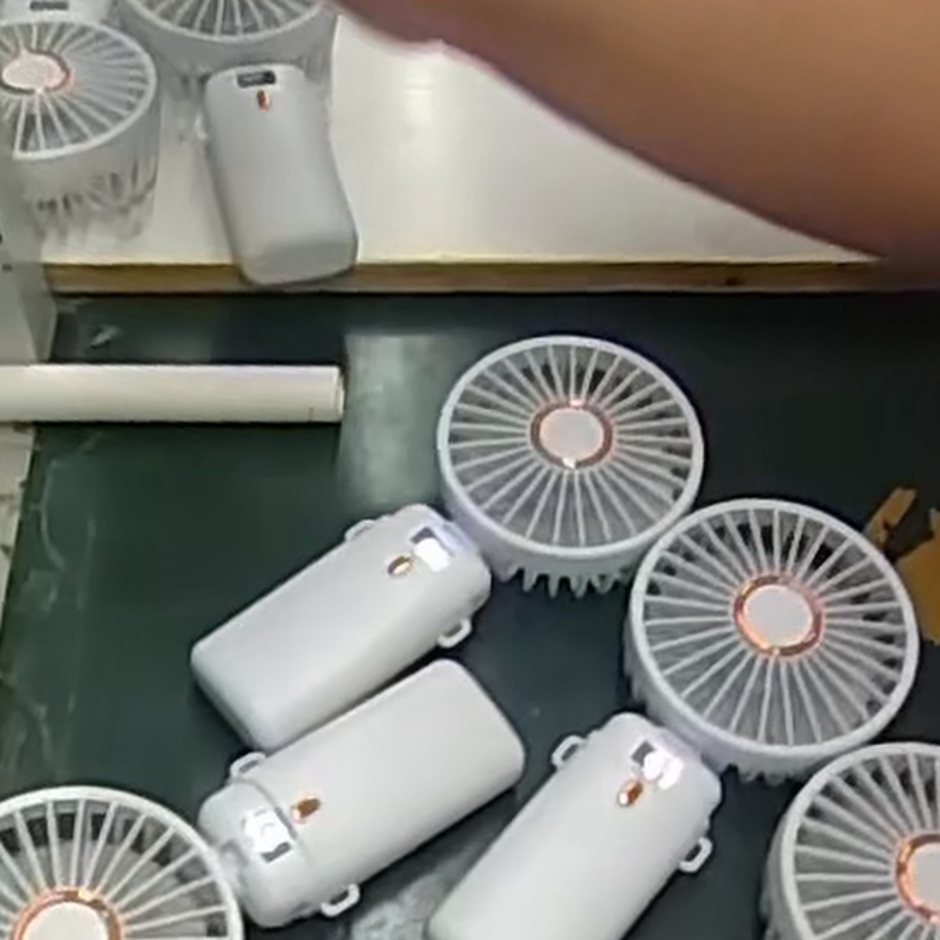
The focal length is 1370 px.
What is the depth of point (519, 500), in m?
0.44
